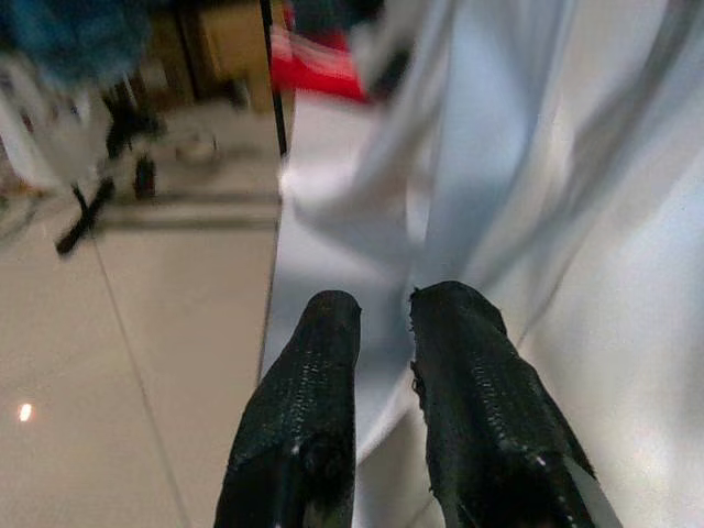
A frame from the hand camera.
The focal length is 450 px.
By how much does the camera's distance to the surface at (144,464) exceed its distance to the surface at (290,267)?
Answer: 61.4 cm
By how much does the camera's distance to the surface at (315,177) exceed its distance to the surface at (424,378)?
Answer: 22.0 cm
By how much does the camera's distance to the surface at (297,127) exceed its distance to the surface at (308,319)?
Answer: 26.5 cm
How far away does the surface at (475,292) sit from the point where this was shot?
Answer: 8.9 cm
